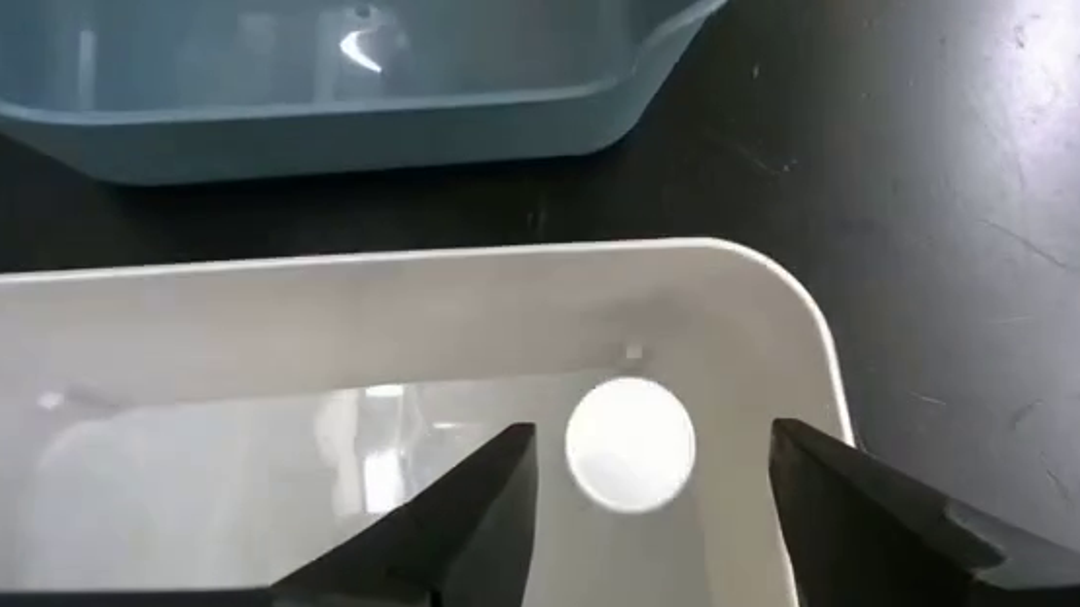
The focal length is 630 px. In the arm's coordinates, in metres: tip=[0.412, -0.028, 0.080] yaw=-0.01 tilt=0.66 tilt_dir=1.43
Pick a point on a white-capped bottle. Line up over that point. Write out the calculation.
White-capped bottle: pixel (631, 446)
Where the gripper would land: (652, 461)
Offset right in the picture ≈ -0.004 m
Offset up in the picture ≈ 0.003 m
Picture right, in the arm's axes = (cos(yaw), sin(yaw)) = (cos(-0.01), sin(-0.01)) = (1.000, -0.010)
Picture up, in the arm's axes = (-sin(yaw), cos(yaw)) = (0.010, 1.000)
Move = offset right × picture right + offset up × picture up = -0.004 × (1.000, -0.010) + 0.003 × (0.010, 1.000) = (-0.004, 0.003) m
Goal = tip + move = (0.412, -0.028) + (-0.004, 0.003) = (0.408, -0.025) m
Length of the move = √((-0.004)² + 0.003²) = 0.005 m
Lined up already (within 0.02 m)? 0.005 < 0.02, so yes
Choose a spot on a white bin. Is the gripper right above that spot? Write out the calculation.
White bin: pixel (756, 292)
Where the gripper would land: (652, 461)
Offset right in the picture ≈ 0.020 m
Offset up in the picture ≈ 0.033 m
Picture right, in the arm's axes = (cos(yaw), sin(yaw)) = (cos(-0.01), sin(-0.01)) = (1.000, -0.010)
Picture up, in the arm's axes = (-sin(yaw), cos(yaw)) = (0.010, 1.000)
Move = offset right × picture right + offset up × picture up = 0.020 × (1.000, -0.010) + 0.033 × (0.010, 1.000) = (0.020, 0.033) m
Goal = tip + move = (0.412, -0.028) + (0.020, 0.033) = (0.432, 0.005) m
Length of the move = √(0.020² + 0.033²) = 0.039 m
Lined up (within 0.02 m)? 0.039 ≥ 0.02, so no
